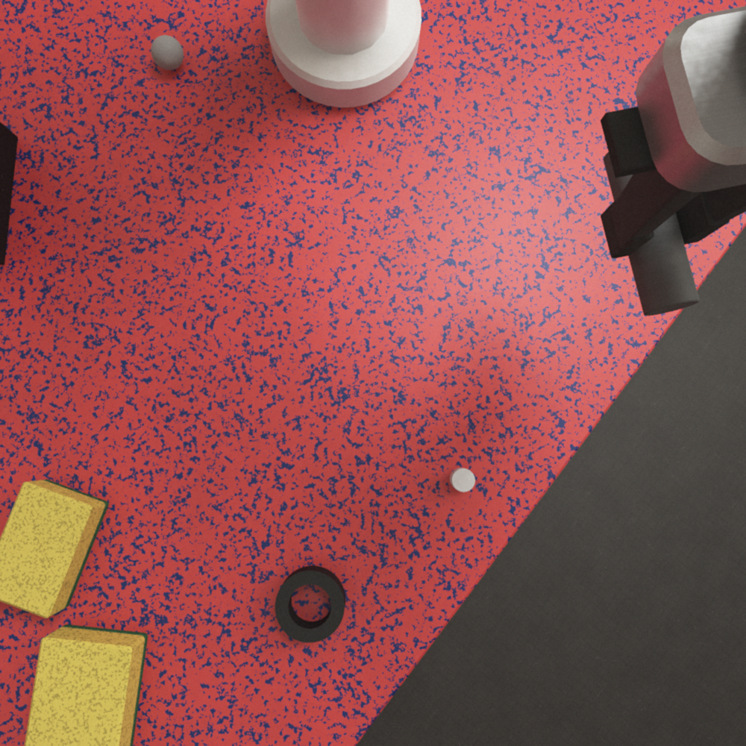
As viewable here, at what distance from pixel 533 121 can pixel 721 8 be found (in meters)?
0.195

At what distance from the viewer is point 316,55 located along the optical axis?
49.0 centimetres

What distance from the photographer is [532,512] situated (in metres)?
1.169

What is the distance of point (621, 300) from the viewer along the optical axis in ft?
1.657

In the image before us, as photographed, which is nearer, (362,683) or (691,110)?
(691,110)

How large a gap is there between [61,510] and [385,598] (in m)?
0.251

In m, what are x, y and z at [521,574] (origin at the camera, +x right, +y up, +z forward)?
(0.278, -0.377, 1.156)

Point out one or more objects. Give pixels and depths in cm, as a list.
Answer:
- ball (167,52): 50.2 cm
- sponge (47,545): 45.0 cm

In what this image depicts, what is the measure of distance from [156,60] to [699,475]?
1.139 meters

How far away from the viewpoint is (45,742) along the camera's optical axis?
1.422ft

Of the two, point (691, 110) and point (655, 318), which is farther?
point (655, 318)

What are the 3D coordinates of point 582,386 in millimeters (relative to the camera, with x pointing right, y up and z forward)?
(169, -11, 497)

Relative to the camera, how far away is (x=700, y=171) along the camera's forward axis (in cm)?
18.7

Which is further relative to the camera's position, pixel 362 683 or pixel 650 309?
pixel 362 683

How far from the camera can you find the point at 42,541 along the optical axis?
0.450 m

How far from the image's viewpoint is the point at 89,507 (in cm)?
45.4

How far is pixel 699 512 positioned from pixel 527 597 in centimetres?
36.6

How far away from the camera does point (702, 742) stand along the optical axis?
112.6 centimetres
